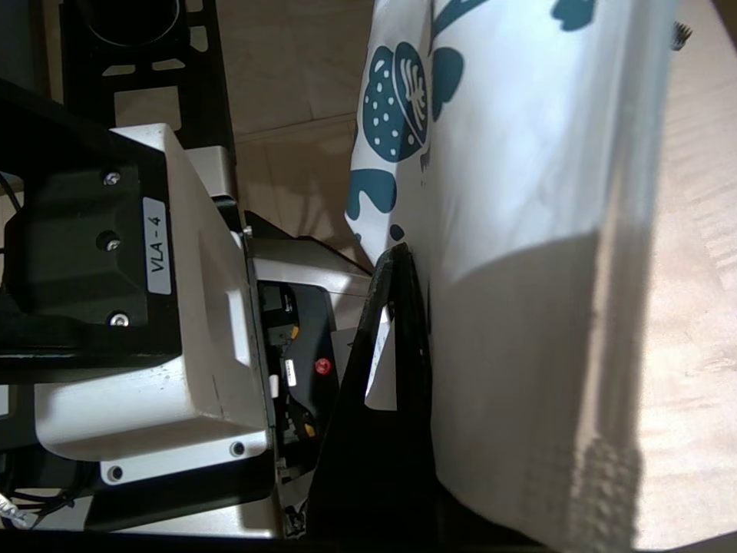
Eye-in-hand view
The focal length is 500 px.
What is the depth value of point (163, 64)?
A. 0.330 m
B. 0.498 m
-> B
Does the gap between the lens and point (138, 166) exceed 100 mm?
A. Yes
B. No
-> A
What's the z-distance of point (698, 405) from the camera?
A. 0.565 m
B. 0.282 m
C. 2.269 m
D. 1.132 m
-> B
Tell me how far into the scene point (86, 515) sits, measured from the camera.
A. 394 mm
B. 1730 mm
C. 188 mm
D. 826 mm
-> A
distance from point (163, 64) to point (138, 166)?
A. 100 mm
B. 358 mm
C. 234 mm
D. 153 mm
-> B
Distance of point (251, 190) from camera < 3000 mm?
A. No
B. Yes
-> B
